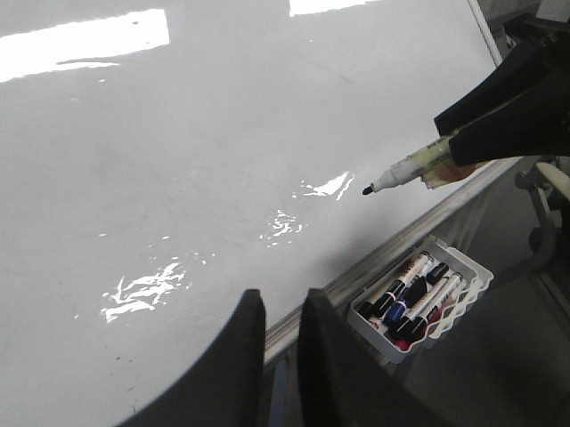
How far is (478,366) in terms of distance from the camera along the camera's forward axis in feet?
4.331

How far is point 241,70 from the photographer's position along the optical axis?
355 millimetres

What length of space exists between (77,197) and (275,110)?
0.172 metres

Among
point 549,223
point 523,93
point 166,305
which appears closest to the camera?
point 523,93

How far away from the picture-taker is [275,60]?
37.8 cm

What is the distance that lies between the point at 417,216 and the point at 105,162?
305 mm

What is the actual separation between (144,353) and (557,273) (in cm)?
112.6

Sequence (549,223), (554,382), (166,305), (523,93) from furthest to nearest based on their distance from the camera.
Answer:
(554,382), (549,223), (166,305), (523,93)

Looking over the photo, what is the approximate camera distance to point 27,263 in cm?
24.6

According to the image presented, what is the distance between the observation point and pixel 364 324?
1.716 ft

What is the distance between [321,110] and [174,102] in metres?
0.141

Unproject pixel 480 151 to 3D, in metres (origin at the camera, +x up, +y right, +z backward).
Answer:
(0.027, 0.118, -0.268)

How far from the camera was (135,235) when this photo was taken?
0.283 metres

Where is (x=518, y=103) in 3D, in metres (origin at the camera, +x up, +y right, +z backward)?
(0.053, 0.133, -0.252)

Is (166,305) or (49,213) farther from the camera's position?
(166,305)

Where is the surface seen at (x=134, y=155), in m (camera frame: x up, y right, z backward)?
(0.027, -0.100, -0.291)

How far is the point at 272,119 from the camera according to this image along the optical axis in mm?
365

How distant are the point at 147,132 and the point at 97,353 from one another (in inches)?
5.60

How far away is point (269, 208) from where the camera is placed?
346 mm

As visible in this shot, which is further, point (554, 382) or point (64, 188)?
point (554, 382)

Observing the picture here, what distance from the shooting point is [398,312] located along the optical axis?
21.31 inches

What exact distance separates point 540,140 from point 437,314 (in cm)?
34.8
